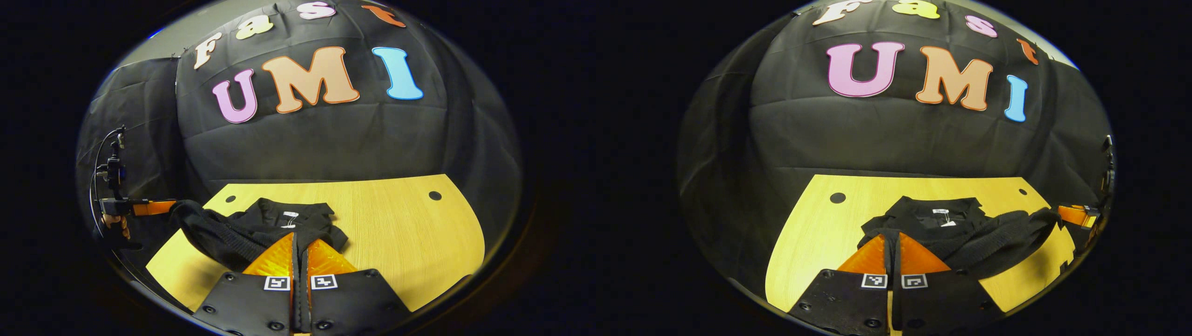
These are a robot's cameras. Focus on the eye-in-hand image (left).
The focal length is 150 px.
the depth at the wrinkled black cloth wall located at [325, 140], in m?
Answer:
around 0.609 m
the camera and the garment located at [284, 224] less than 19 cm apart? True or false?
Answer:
false
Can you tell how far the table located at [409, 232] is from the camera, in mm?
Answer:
around 294 mm
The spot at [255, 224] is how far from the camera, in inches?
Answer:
around 18.0 in
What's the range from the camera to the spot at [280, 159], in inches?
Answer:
around 29.0 in
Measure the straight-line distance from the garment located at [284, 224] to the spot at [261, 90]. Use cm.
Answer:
around 63.8 cm
